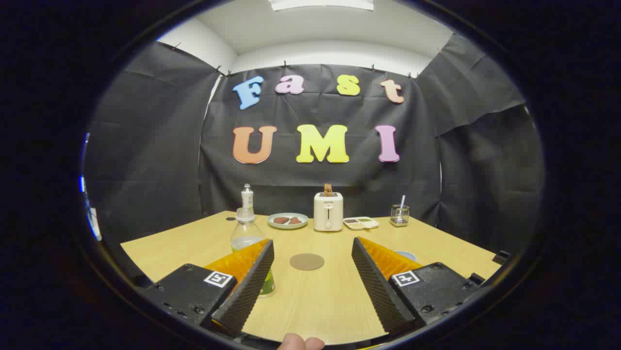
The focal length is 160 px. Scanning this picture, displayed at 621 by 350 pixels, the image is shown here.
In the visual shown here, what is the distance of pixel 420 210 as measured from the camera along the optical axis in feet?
2.990

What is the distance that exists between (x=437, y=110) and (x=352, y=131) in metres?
0.769

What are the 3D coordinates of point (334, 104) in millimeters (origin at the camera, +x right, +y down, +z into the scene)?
(136, -587, 972)

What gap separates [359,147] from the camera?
0.963 m

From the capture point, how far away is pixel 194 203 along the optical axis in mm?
773

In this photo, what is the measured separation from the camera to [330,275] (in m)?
0.294

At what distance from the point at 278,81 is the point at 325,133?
63.8 centimetres

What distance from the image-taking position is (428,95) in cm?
85.6

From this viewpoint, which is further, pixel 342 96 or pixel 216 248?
pixel 342 96

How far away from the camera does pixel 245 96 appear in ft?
3.138

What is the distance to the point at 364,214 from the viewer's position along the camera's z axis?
93.7cm

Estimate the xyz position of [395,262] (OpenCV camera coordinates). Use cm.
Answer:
(5.8, 7.0, 8.6)

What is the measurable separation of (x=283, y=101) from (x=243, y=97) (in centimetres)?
33.7

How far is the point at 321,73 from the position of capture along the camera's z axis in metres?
0.968

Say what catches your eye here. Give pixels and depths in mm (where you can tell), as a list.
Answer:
- wooden table (311, 301)
- white toaster (329, 211): 611 mm
- clear plastic bottle (246, 232)
- small divided dish (361, 223): 665 mm
- wire holder (399, 215)
- round brown coaster (307, 262): 360 mm

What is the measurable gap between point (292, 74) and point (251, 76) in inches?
14.54

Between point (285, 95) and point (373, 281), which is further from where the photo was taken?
point (285, 95)

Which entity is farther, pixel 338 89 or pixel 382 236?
pixel 338 89
